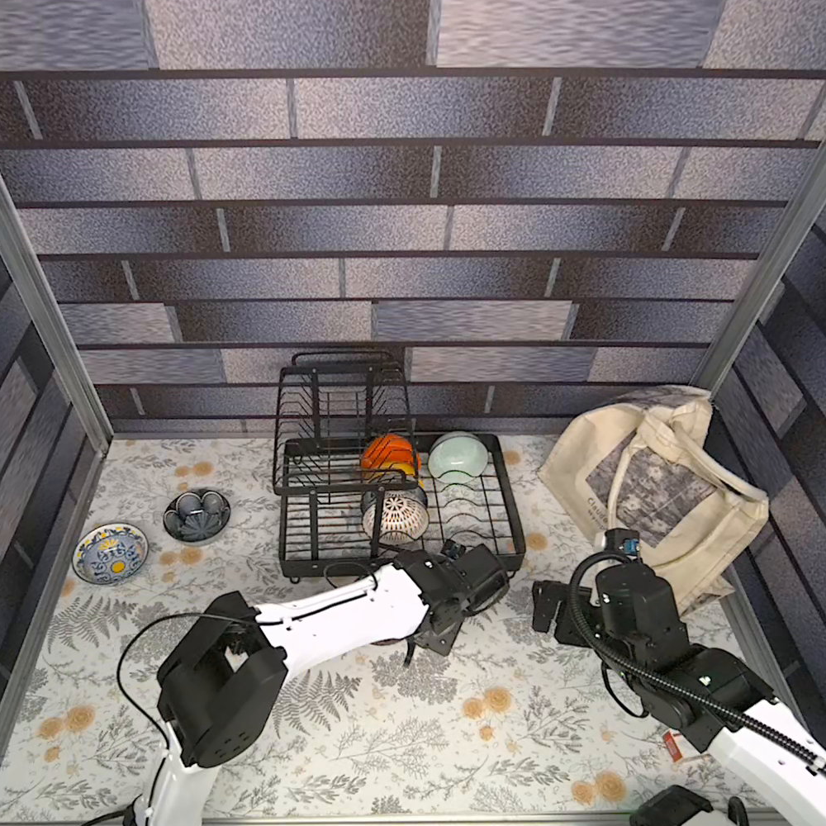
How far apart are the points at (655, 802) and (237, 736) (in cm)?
50.5
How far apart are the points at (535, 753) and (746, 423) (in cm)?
69.3
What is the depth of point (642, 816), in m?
0.677
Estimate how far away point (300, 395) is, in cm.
95.4
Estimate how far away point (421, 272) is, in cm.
100.8
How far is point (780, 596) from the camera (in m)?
0.969
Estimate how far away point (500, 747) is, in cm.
85.1
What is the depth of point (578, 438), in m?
1.048
